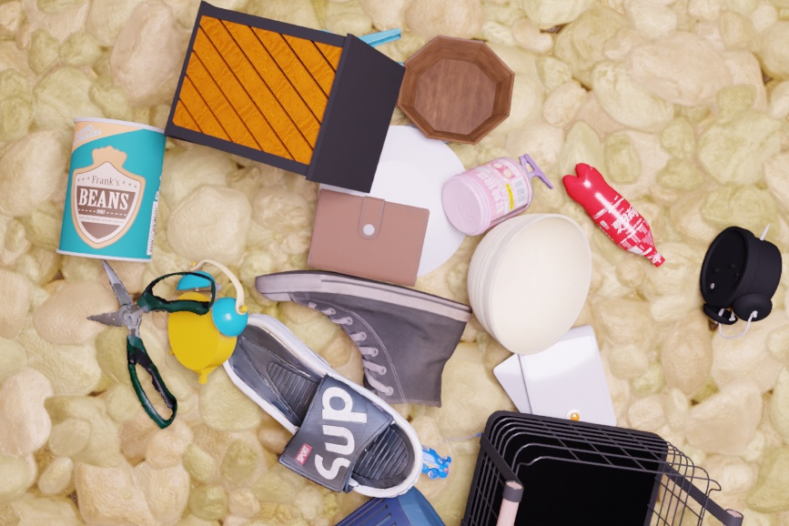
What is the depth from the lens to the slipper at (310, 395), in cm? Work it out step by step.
Opposite edges: (231, 353), (410, 489)
True span parallel to the image plane ~ 23.2 cm
Apparent span = sqrt((410 - 231)**2 + (489 - 353)**2) = 225 px
Focal length ~ 840 px
Depth = focal length * true span / apparent span = 840 * 23.2 / 225 = 86.6 cm
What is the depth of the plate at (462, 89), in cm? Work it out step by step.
Opposite edges: (399, 89), (512, 89)
True span parallel to the image plane ~ 12.6 cm
Apparent span = 512 - 399 = 113 px
Depth = focal length * true span / apparent span = 840 * 12.6 / 113 = 93.7 cm
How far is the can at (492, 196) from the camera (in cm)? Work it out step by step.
Opposite edges: (444, 211), (532, 176)
True span parallel to the image plane ~ 10.2 cm
Apparent span = sqrt((532 - 444)**2 + (211 - 176)**2) = 95 px
Depth = focal length * true span / apparent span = 840 * 10.2 / 95 = 90.2 cm
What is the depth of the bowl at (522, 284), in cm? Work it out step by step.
Opposite edges: (529, 214), (529, 354)
True span parallel to the image plane ~ 14.9 cm
Apparent span = 354 - 214 = 140 px
Depth = focal length * true span / apparent span = 840 * 14.9 / 140 = 89.4 cm
